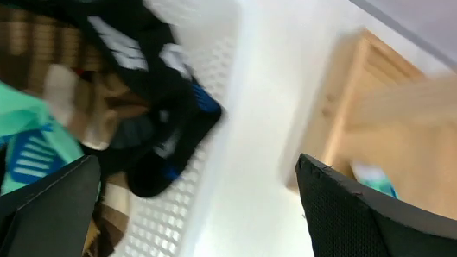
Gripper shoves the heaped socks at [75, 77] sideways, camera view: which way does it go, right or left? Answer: left
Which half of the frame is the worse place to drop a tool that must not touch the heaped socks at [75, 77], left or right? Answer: left
